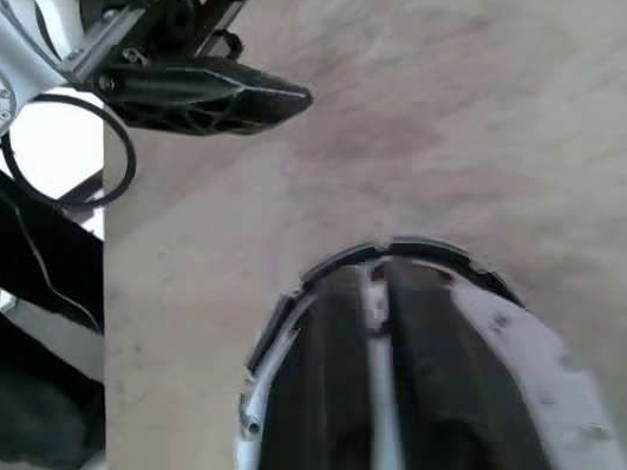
Input: Which one is less deep in the scene, the surface at (128, 105) or the surface at (206, 34)?
Output: The surface at (128, 105) is in front.
Input: The surface at (540, 93) or the surface at (108, 60): which one is nearer the camera?
Output: Pretty sure it's the surface at (108, 60).
Input: In this picture, how far from the camera is the surface at (293, 183) in centimeters?
Output: Roughly 23.7 cm.
Input: Is the surface at (549, 110) farther from the camera than the surface at (243, 112), or is it the other way around?
Output: The surface at (549, 110) is the more distant one.
Input: Next, the distance between the surface at (108, 60) and the surface at (243, 112). I need it in centimeters.
Output: Roughly 5.2 cm in a straight line.
